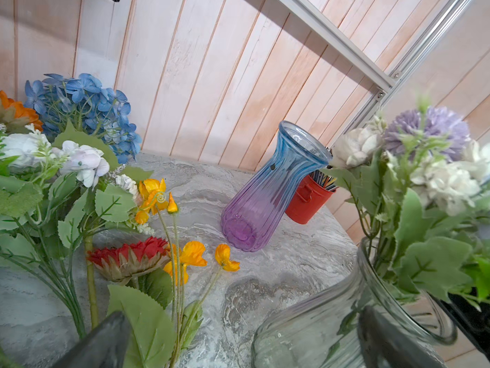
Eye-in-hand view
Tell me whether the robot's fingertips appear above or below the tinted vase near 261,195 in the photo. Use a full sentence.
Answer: The robot's fingertips appear below the tinted vase near 261,195 in the photo.
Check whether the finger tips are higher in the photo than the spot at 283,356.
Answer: Yes.
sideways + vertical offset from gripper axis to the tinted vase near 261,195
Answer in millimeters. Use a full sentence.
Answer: Move the gripper 38 millimeters right and 102 millimeters down.
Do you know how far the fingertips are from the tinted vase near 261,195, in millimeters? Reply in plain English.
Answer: Distance from the fingertips to the tinted vase near 261,195: 306 millimeters.
